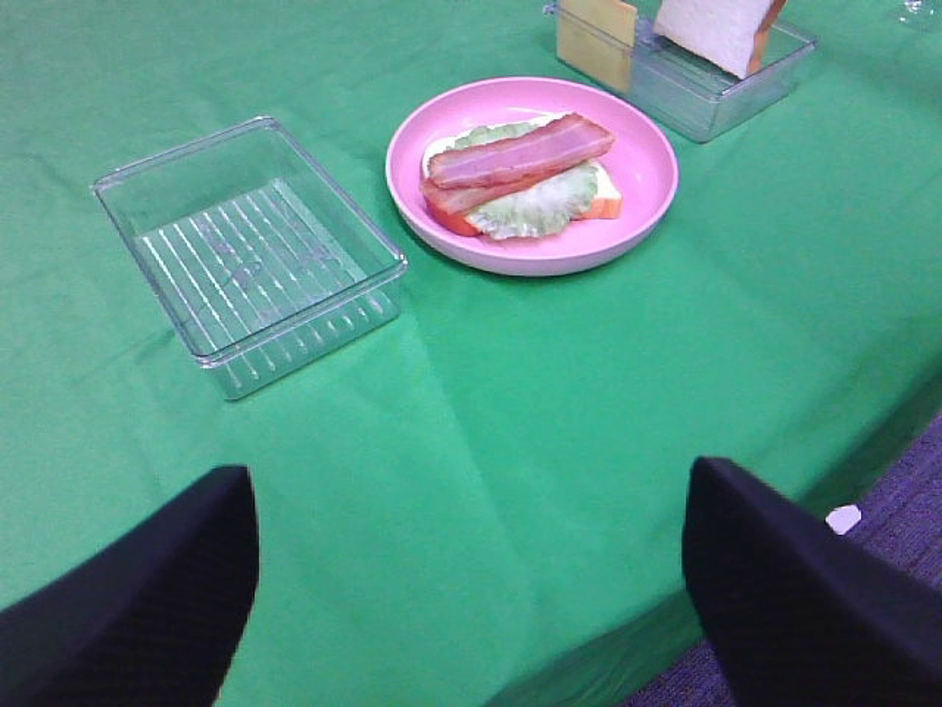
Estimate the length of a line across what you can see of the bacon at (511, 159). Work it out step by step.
True span ~ 13.4 cm
Edges: (435, 183), (607, 131)
Span in pixels = sqrt((607 - 435)**2 + (183 - 131)**2) = 180 px
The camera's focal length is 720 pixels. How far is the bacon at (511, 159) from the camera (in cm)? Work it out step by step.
Depth = focal length * true span / span in pixels = 720 * 13.4 / 180 = 53.6 cm
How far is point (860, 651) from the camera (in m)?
0.073
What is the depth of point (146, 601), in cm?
8.2
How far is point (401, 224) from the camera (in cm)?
52.7
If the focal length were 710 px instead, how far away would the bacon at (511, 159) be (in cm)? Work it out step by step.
Depth = focal length * true span / span in pixels = 710 * 13.4 / 180 = 52.9 cm
